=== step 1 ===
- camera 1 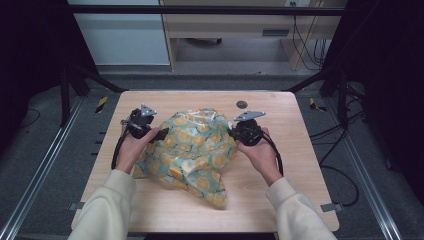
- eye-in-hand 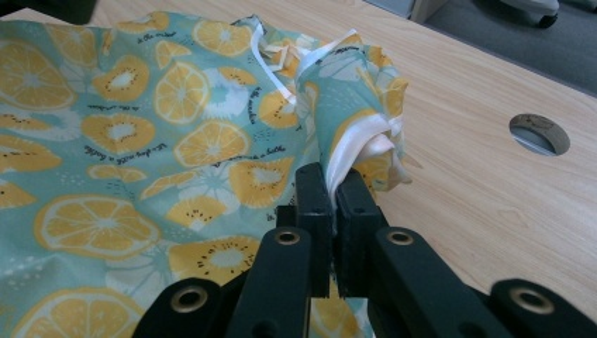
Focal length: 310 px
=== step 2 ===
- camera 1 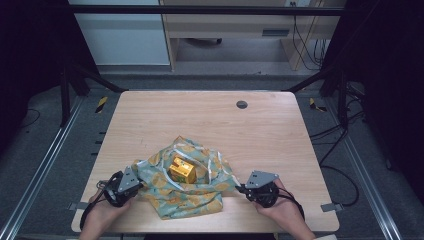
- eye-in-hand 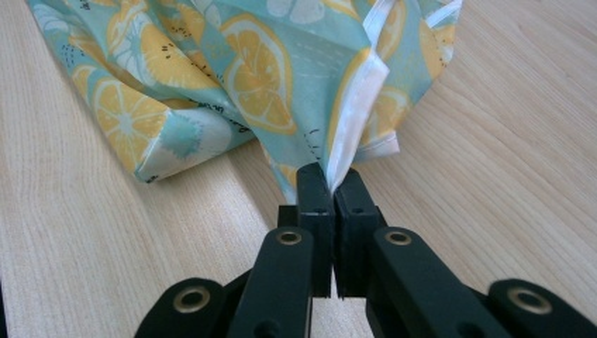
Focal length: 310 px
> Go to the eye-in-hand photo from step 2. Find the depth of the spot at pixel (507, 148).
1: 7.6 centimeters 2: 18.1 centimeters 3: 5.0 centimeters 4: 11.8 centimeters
2: 18.1 centimeters
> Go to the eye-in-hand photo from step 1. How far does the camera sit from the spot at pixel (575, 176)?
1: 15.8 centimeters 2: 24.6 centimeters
2: 24.6 centimeters
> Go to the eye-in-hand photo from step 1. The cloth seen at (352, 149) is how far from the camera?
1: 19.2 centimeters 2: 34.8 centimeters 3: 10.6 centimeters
3: 10.6 centimeters
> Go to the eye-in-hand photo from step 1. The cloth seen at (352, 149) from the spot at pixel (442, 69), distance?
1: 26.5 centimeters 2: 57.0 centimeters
1: 26.5 centimeters
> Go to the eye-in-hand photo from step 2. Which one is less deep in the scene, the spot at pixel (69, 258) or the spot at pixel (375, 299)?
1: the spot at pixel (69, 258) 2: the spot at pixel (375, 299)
2: the spot at pixel (375, 299)
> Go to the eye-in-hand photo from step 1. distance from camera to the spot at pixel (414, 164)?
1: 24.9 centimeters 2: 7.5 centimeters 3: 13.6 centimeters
1: 24.9 centimeters
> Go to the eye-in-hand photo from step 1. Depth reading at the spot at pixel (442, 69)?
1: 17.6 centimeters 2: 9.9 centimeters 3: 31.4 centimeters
3: 31.4 centimeters
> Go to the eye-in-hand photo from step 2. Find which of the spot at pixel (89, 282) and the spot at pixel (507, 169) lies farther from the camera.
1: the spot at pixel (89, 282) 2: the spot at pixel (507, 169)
2: the spot at pixel (507, 169)
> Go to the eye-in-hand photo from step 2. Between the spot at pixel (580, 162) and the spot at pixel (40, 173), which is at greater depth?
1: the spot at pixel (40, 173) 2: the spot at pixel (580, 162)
2: the spot at pixel (580, 162)
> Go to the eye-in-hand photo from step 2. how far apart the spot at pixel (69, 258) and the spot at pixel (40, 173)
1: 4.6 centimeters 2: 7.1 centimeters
1: 4.6 centimeters
